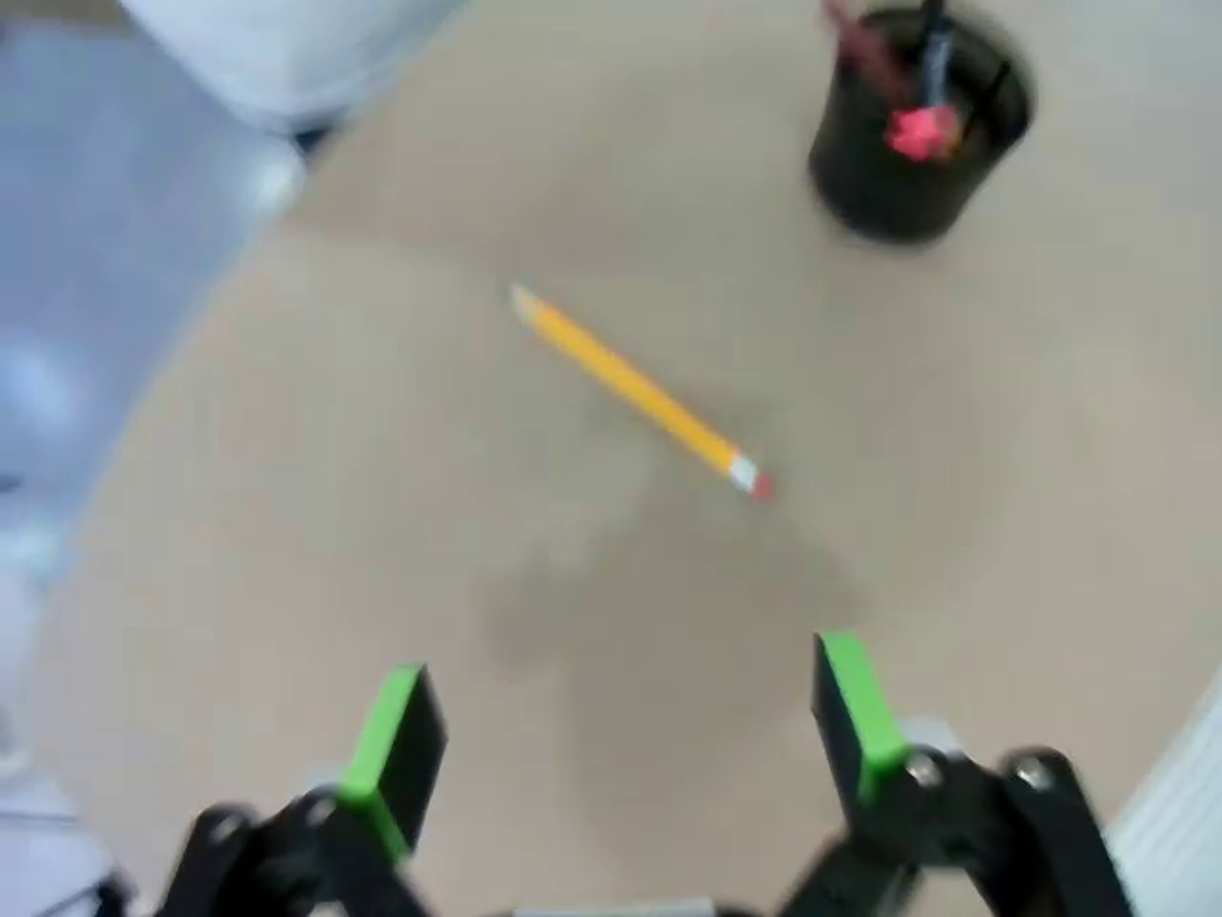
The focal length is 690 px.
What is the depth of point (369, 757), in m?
0.110
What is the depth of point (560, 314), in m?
0.327
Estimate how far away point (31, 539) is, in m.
1.480
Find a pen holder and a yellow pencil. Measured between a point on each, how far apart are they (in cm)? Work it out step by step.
Pen holder: at (892, 199), depth ≈ 26.4 cm
Yellow pencil: at (558, 329), depth ≈ 32.1 cm
Gap across the image ≈ 15.3 cm
Depth gap = 32.1 - 26.4 = 5.7 cm
Total distance = √(gap across the image² + depth gap²) = √(15.3² + 5.7²) = 16.3 cm
